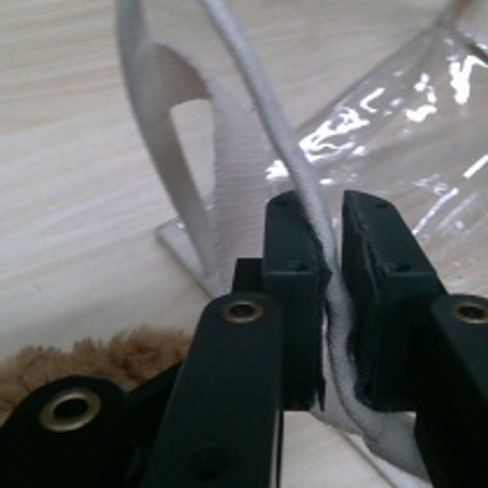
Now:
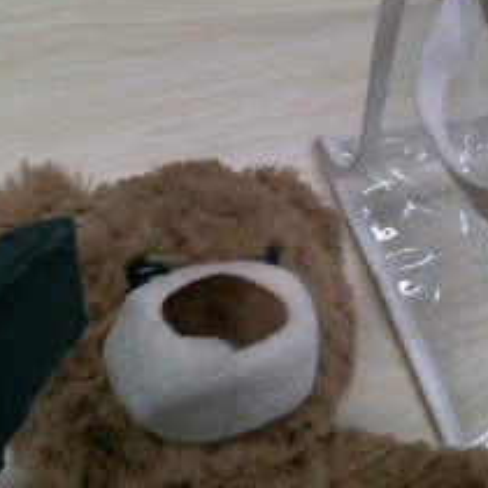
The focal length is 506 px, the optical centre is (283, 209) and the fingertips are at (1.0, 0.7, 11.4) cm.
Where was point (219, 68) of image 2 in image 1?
[123, 134]
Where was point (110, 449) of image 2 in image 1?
out of view
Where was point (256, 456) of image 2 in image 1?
out of view
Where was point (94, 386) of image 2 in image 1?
out of view
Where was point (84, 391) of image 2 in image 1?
out of view
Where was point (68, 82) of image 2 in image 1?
out of view
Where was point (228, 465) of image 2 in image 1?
out of view
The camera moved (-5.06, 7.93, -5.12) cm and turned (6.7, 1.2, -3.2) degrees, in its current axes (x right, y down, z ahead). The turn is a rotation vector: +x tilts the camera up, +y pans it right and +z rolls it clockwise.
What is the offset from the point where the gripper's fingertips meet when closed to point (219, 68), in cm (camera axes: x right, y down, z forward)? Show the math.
In image 1: (123, 134)
Lens distortion: small
Without the rotation = (123, 134) rotated by (-6.7, -1.2, 3.2) degrees = (116, 184)
Shift in y = 184 - 68 = 116 px
Pixels from centre = 184 - 209 = -25 px
Depth = (focal length * move down - pixels from centre * move ahead) / shift = (506 * 7.93 - (-25) * (-5.12)) / 116 = (4012.58 - 128) / 116 = 3884.58 / 116 = 33.5 cm
Right of the camera = (x - centre x) * depth / focal length = (219 - 283) * 33.5 / 506 = -4.2 cm
Down from the camera = (y - centre y) * depth / focal length = (68 - 209) * 33.5 / 506 = -9.3 cm
Offset = (right, down, depth) - fingertips = (-4.2, -9.3, 33.5) - (1.0, 0.7, 11.4) = (-5.2, -10.0, 22.1) cm
Between the fingers? no
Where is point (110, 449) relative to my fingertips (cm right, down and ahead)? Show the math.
In image 1: out of view, so can't triangulate
Depth: about 15.7 cm
Right of the camera = (x - centre x) * depth / focal length = (110 - 283) * 15.7 / 506 = -5.4 cm
Down from the camera = (y - centre y) * depth / focal length = (449 - 209) * 15.7 / 506 = 7.4 cm
Offset = (right, down, depth) - fingertips = (-5.4, 7.4, 15.7) - (1.0, 0.7, 11.4) = (-6.4, 6.7, 4.3) cm
Between the fingers? no
